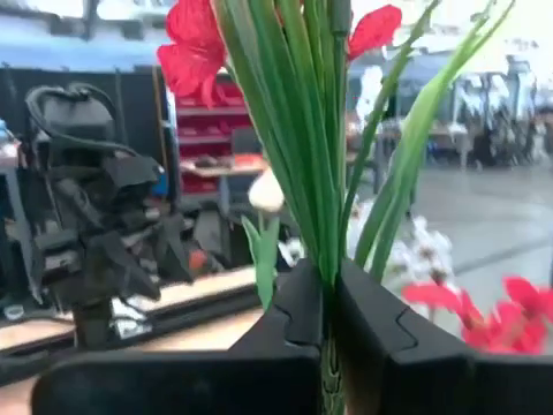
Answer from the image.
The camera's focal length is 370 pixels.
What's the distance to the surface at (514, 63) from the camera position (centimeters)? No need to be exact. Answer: Its depth is about 477 centimeters.
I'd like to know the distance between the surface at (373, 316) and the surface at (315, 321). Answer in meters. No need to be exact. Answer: Somewhere around 0.01 meters.
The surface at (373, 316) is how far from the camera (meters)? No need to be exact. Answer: About 0.07 meters.
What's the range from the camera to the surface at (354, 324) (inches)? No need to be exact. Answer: About 3 inches.
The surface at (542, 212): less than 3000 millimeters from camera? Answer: no
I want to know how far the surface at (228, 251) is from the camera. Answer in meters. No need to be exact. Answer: Roughly 2.58 meters from the viewpoint.
